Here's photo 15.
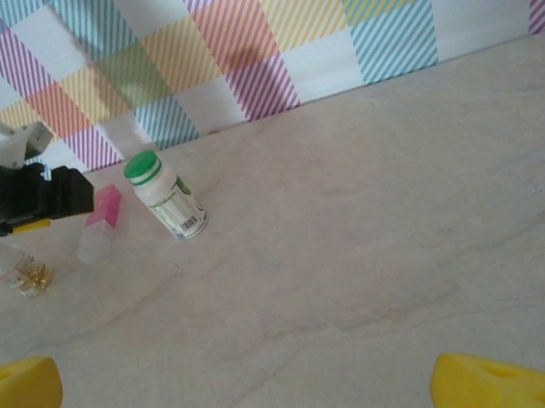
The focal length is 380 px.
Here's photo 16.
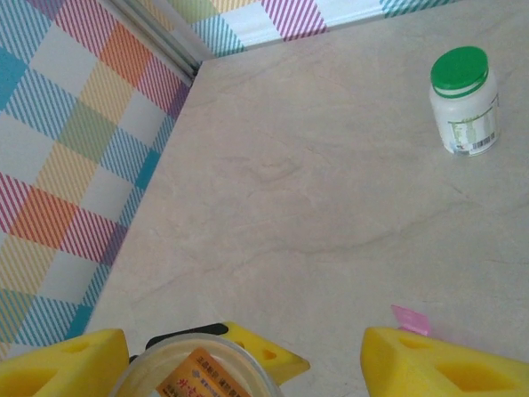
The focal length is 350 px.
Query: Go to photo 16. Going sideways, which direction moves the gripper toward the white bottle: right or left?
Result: Right
